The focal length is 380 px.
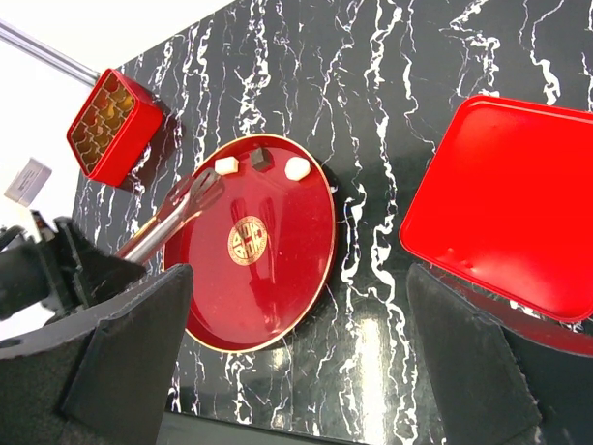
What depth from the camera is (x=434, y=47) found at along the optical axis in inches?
17.91

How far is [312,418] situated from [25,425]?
0.419m

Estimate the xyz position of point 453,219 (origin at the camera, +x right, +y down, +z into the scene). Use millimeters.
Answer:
(164, -4, 393)

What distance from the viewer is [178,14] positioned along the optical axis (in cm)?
75.2

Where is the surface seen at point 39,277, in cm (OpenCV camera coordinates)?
(-23.5, 5.0, 34.6)

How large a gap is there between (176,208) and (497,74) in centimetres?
40.1

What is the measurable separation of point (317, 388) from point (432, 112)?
0.346 metres

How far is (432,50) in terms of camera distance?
456mm

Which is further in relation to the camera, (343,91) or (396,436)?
(343,91)

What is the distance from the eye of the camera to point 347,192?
473 mm

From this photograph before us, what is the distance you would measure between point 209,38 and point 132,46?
0.838ft

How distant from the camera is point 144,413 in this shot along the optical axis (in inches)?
4.16

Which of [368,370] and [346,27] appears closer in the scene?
[368,370]

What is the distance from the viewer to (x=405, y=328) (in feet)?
1.302

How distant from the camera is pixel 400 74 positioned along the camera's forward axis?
1.548 feet

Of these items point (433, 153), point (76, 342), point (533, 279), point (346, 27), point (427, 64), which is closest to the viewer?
point (76, 342)

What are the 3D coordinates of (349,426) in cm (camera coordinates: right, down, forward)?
(5.8, 22.0, 40.5)

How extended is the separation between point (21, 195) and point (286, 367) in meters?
0.331

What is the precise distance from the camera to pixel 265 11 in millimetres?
644

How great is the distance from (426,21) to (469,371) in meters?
0.489

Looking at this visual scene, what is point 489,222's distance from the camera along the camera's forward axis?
37.4 cm

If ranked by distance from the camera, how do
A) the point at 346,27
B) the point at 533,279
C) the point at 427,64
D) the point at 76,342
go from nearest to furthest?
the point at 76,342
the point at 533,279
the point at 427,64
the point at 346,27

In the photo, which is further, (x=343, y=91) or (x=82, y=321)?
(x=343, y=91)
